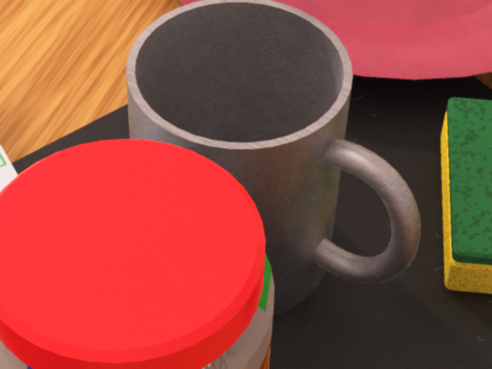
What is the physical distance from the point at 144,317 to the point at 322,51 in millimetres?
183

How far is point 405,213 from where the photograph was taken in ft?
1.29

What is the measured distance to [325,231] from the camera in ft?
1.43

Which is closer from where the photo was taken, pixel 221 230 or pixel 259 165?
pixel 221 230

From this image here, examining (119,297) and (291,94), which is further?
(291,94)

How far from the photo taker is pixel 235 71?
45.0 centimetres

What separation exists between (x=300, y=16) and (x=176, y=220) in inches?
6.27

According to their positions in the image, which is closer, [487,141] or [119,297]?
[119,297]

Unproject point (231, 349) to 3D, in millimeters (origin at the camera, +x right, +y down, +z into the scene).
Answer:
(-3, 39, 277)

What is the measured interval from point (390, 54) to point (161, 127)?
0.18m

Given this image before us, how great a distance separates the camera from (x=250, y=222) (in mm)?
282

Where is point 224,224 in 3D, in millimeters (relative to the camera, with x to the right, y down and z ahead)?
(-5, 10, 281)

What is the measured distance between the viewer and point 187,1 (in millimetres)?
541

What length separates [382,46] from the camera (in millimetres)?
536

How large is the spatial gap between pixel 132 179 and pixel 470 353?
196mm

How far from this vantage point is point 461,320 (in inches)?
17.64

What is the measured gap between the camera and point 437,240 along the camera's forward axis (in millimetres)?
475
